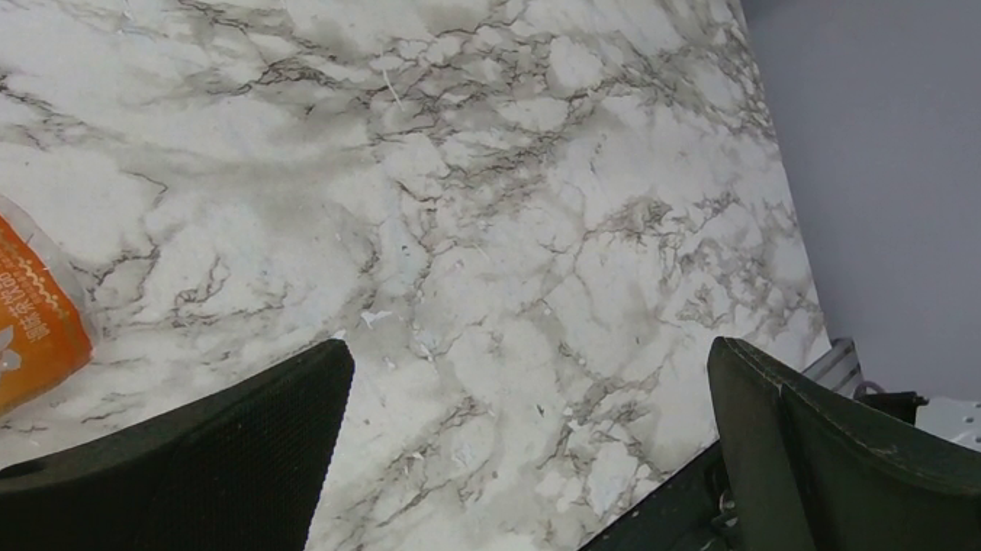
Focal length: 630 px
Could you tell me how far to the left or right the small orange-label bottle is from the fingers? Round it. 14 centimetres left.
